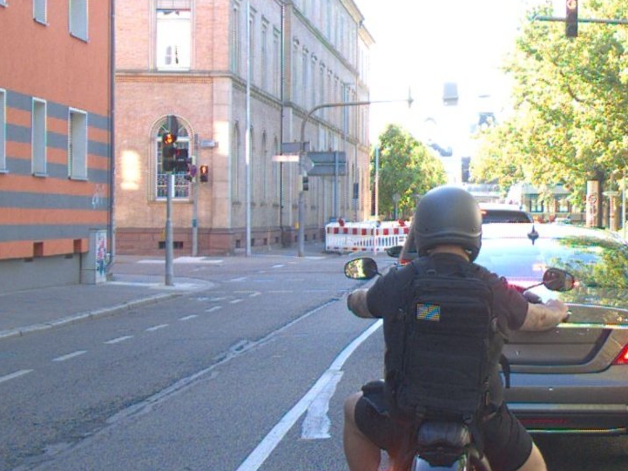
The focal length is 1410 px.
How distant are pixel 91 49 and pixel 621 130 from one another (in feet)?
160

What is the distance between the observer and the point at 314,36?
6946 cm

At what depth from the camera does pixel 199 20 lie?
49.1m

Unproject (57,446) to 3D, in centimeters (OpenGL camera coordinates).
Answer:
(-173, -137, -997)

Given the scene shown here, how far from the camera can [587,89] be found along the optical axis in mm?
69388

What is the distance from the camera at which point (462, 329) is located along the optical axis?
4841 millimetres

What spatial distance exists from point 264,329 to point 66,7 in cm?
1166

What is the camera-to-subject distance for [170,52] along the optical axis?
164 feet

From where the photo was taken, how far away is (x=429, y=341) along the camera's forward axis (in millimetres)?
4885

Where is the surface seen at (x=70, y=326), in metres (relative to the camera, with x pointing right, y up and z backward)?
(-3.47, -1.24, -21.06)

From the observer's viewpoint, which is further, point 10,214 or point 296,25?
point 296,25

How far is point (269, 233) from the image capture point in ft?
189

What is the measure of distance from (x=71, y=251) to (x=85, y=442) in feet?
63.8

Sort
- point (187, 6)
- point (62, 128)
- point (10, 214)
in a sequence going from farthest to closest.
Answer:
1. point (187, 6)
2. point (62, 128)
3. point (10, 214)

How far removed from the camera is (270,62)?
57810 millimetres

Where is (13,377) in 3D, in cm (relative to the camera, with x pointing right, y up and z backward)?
(-286, -130, -1415)

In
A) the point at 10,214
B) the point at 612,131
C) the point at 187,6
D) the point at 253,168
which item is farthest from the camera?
the point at 612,131

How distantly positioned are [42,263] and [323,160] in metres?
37.8

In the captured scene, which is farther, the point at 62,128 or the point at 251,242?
the point at 251,242

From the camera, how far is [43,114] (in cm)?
2770

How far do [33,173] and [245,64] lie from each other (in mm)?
25767

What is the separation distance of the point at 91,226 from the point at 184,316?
9.16 metres
